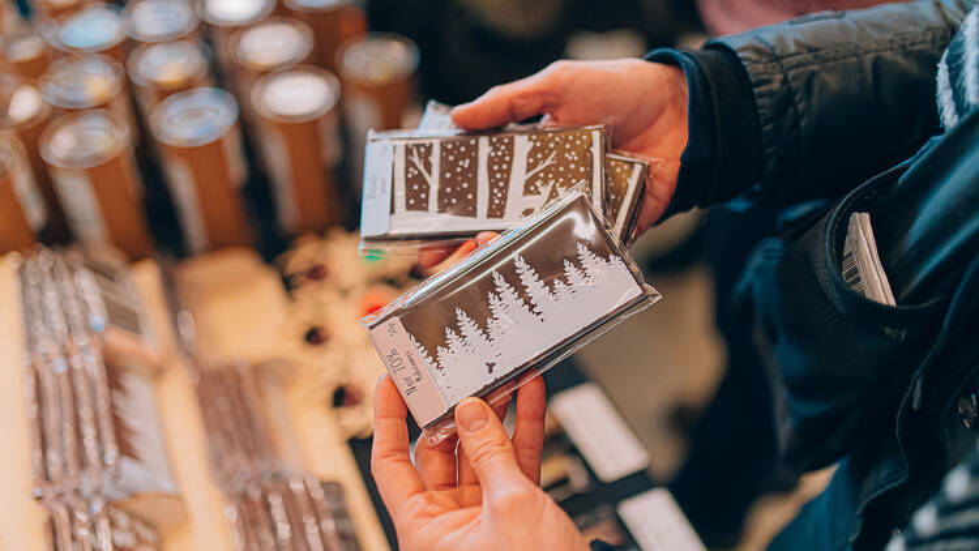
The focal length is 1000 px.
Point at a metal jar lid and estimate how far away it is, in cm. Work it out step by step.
Pixel: (193, 116)
Edge pixels: (150, 127), (236, 106)
Span in the image = √((236 - 150)² + (127 - 106)²) = 89 px
True span ≈ 5.4 cm
Depth = focal length · true span / span in the image = 1000 · 5.4 / 89 = 60.7 cm
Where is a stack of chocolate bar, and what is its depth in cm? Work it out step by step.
Pixel: (488, 180)
Edge pixels: (366, 188), (648, 170)
Span in the image = √((648 - 366)² + (188 - 170)²) = 283 px
True span ≈ 13.3 cm
Depth = focal length · true span / span in the image = 1000 · 13.3 / 283 = 47.0 cm
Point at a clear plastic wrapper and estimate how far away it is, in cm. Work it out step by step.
Pixel: (508, 312)
Edge pixels: (393, 380), (620, 244)
Span in the image = √((620 - 393)² + (380 - 244)²) = 265 px
True span ≈ 11.2 cm
Depth = focal length · true span / span in the image = 1000 · 11.2 / 265 = 42.3 cm
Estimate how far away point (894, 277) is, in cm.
39.5
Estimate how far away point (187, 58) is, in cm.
64.6
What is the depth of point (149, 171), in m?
0.674
